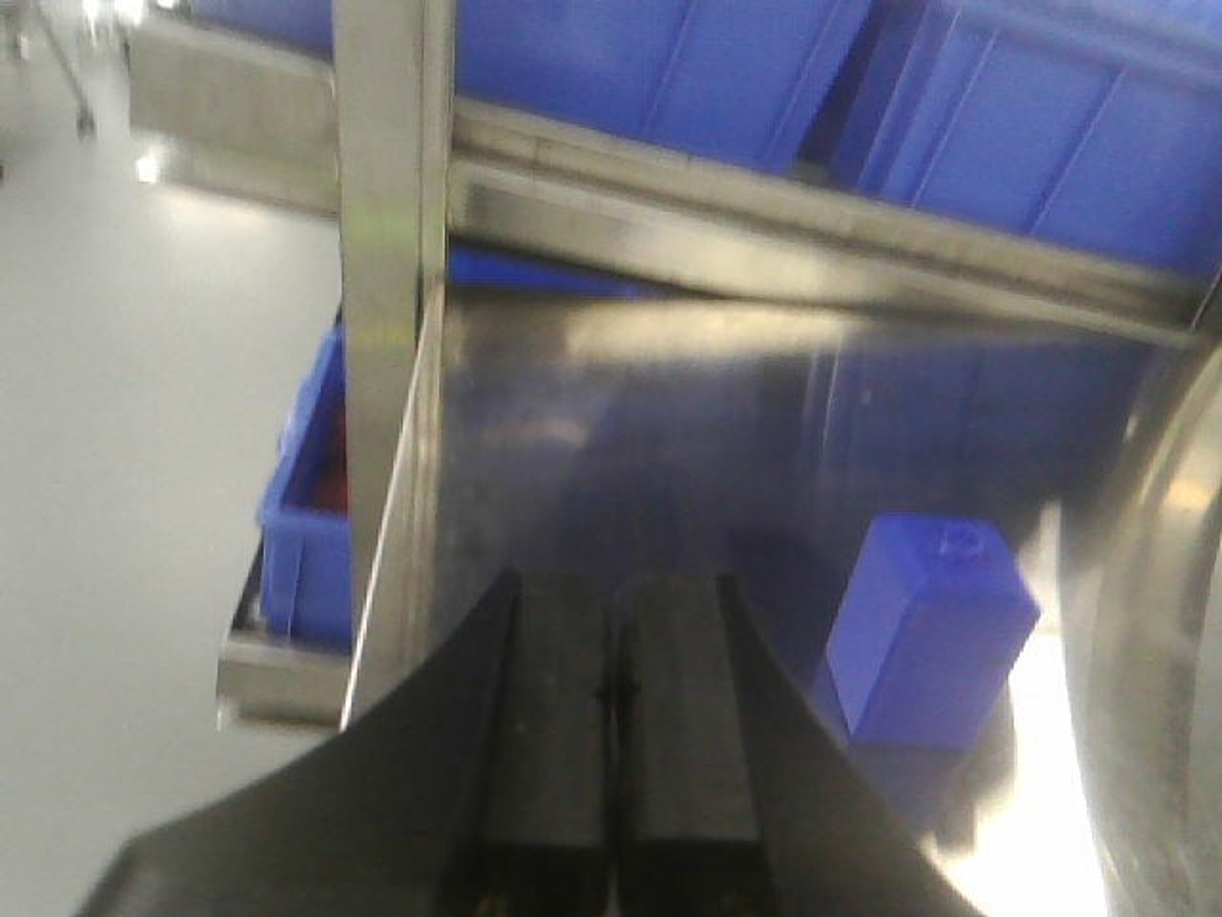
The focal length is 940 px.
Can u tell how long the plain blue plastic block at <936, 619> is
(Unit: cm)
Answer:
8.4 cm.
Tell me the distance between the camera and the blue bin at <1054, 123>. (Unit: cm)
Answer:
66.3 cm.
